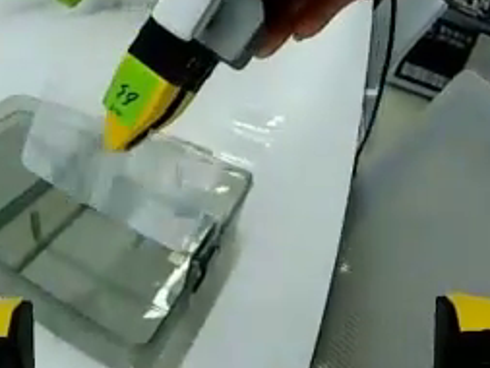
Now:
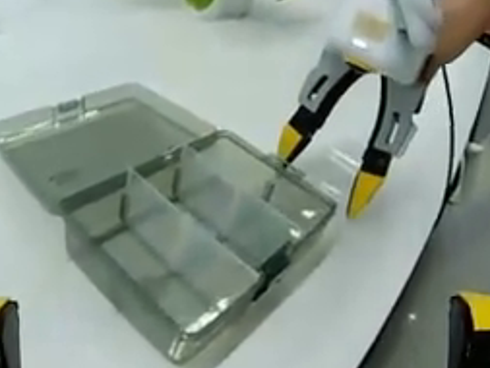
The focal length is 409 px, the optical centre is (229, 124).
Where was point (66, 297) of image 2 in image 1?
hidden
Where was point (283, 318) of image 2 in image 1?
[227, 303]
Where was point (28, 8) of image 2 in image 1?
out of view
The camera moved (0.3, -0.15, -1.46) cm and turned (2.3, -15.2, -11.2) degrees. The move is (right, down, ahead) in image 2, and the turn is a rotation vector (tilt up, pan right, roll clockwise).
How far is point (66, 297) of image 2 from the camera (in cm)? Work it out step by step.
Same point in image 1: hidden, so can't triangulate
Estimated depth ~ 22.4 cm
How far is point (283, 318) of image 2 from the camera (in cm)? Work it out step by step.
Same point in image 1: (227, 303)
Lens distortion: too large to triangulate
Estimated depth ~ 25.2 cm
